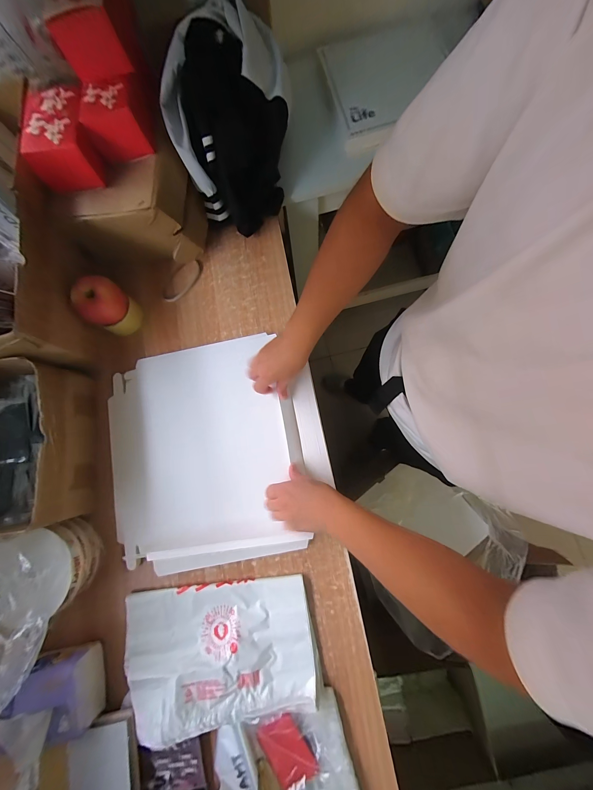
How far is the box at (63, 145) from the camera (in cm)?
44.6
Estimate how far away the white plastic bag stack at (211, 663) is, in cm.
42.5
